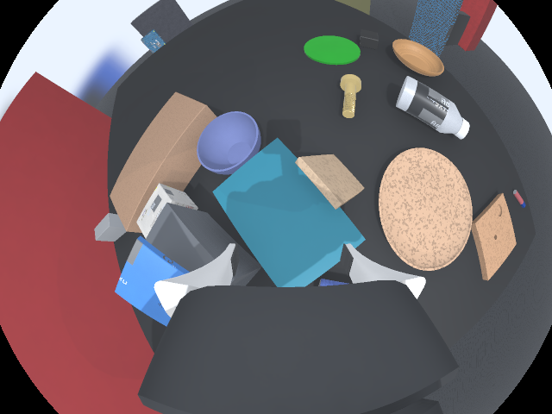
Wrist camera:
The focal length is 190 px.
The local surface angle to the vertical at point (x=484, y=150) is 90 deg.
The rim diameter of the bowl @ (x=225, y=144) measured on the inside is 3 in.
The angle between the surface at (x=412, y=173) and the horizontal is 0 deg.
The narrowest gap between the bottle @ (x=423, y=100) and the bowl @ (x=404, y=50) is 2 in.
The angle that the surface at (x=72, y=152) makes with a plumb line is 0 deg.
